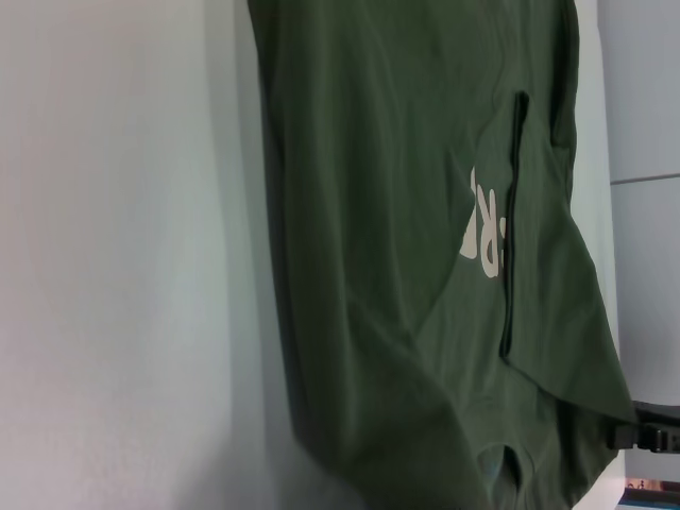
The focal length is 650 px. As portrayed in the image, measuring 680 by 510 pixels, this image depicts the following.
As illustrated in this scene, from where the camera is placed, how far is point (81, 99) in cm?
12.9

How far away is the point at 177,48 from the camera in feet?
0.504

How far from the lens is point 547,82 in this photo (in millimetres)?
486

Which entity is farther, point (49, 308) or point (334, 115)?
point (334, 115)

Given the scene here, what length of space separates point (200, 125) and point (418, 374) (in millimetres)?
105

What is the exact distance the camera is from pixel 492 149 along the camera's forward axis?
14.45 inches

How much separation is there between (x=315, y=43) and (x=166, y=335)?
92 millimetres

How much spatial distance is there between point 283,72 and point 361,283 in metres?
0.067

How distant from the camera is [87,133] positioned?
130mm

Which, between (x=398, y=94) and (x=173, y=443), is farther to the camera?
(x=398, y=94)

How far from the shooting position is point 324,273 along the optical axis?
7.26 inches

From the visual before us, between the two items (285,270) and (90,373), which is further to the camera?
(285,270)

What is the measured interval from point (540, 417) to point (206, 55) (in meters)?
0.338

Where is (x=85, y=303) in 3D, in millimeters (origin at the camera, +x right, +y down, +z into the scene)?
(-48, 9, 128)

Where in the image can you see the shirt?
[404,213]

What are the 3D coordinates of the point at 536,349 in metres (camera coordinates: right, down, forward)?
(0.128, 0.057, 0.410)

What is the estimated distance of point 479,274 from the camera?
0.337 m

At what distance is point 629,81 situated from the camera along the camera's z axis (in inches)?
33.81
